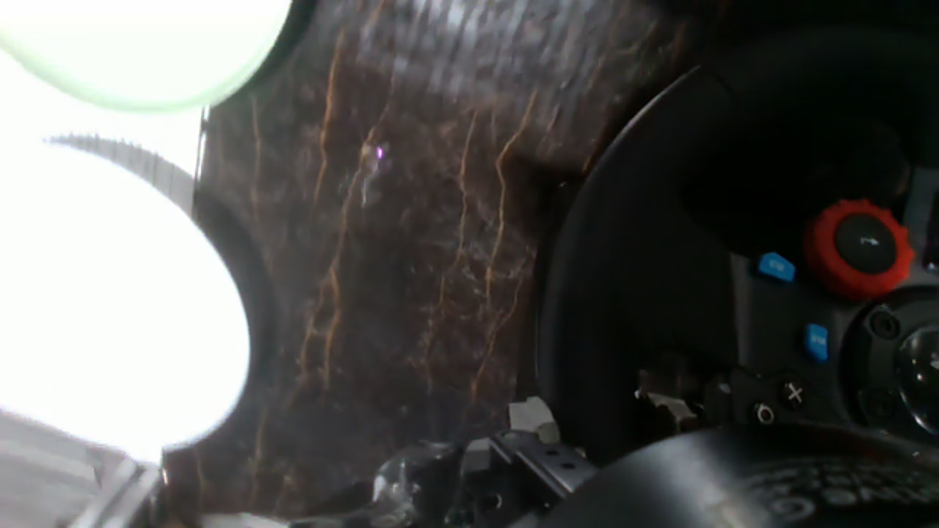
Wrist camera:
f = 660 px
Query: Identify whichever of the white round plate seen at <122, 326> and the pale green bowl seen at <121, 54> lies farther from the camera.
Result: the white round plate
